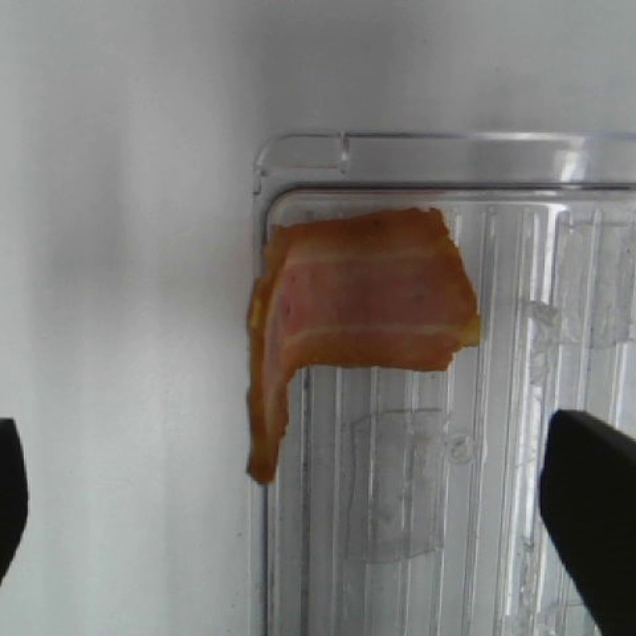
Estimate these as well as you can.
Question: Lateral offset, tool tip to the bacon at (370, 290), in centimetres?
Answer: Relative to the jaws, the side-to-side position of the bacon at (370, 290) is 2.7 cm right.

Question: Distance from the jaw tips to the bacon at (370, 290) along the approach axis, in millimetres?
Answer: To be level with the bacon at (370, 290), the gripper must still advance 80 mm.

